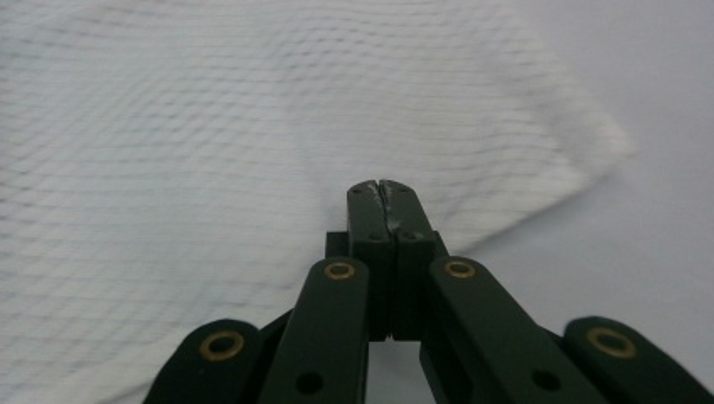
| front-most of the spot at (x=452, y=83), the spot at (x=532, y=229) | the spot at (x=532, y=229) |
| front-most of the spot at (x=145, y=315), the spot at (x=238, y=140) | the spot at (x=145, y=315) |
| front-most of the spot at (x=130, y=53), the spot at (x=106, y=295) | the spot at (x=106, y=295) |
